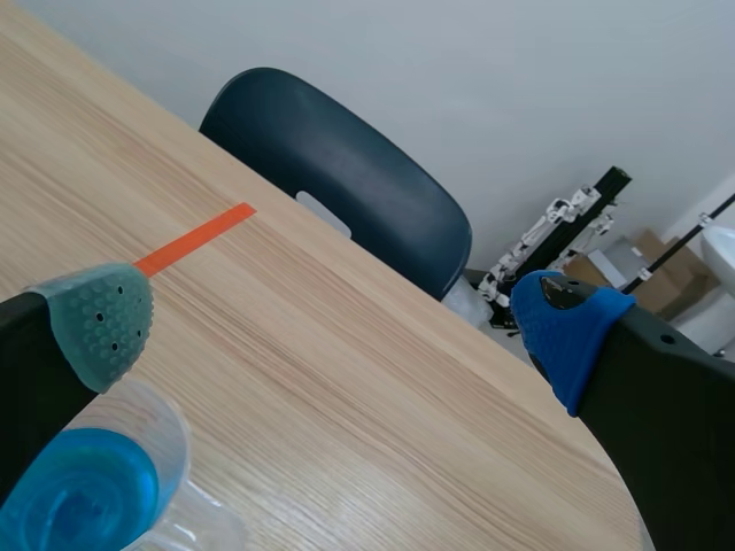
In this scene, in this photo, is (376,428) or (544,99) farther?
(544,99)

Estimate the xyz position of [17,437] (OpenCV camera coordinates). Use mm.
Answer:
(-61, 28, 75)

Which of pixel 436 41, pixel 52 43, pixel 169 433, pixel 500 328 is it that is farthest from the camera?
pixel 500 328

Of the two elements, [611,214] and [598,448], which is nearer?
[598,448]

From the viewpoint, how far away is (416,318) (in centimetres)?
53.3

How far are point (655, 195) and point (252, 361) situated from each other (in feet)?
7.003

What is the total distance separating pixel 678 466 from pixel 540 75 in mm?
1501

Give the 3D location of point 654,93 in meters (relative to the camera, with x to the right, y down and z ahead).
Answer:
(0.955, -0.615, 1.515)

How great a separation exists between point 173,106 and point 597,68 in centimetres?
124.2

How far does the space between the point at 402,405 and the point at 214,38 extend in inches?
37.58

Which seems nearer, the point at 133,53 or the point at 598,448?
the point at 598,448

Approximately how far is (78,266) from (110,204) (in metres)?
0.086

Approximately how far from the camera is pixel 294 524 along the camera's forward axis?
31.3 cm

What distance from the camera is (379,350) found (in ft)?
1.534

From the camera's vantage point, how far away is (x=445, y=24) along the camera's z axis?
116.1 cm

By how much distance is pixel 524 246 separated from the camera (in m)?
1.846

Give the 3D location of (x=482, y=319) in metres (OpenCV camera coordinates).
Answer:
(0.446, 0.192, 1.853)

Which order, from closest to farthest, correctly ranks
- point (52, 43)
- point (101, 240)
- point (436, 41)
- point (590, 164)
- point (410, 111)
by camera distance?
point (101, 240)
point (52, 43)
point (436, 41)
point (410, 111)
point (590, 164)

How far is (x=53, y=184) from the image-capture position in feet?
1.348

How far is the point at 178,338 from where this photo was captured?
1.205ft

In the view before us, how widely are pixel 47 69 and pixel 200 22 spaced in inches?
21.71

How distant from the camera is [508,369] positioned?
1.813 ft

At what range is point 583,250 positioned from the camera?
6.550 ft
